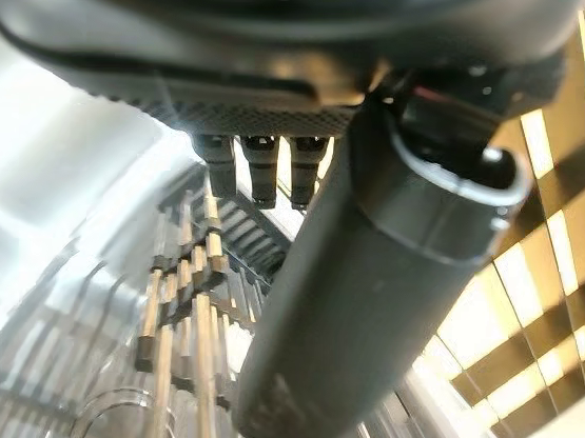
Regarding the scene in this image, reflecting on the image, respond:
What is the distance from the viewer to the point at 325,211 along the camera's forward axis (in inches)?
2.42

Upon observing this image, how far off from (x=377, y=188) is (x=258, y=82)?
28 millimetres

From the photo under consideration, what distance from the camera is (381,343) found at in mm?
63

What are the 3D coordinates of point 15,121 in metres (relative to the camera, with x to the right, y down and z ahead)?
(-0.260, -0.091, 0.312)

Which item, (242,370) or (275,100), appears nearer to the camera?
(275,100)

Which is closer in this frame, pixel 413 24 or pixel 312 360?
pixel 413 24

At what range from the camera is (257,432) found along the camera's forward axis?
0.271ft

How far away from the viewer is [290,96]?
0.202 feet

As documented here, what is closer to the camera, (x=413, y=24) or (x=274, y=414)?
(x=413, y=24)

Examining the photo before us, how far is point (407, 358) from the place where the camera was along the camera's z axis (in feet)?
0.22

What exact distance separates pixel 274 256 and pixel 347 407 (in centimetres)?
36.3

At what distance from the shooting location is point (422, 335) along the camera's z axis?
0.212 feet

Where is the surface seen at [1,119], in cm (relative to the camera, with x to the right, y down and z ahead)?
(-27.1, -9.2, 30.9)

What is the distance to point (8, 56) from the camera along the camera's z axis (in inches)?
11.24

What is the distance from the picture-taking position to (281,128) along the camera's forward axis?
0.256 ft

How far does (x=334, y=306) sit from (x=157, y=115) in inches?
2.20

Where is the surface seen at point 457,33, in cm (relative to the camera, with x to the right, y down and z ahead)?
(2.3, -2.6, 4.5)

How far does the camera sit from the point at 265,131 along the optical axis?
80 mm

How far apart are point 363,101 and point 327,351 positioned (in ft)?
0.17

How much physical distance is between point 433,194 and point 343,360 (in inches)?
1.52

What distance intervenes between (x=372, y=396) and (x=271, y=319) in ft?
0.09
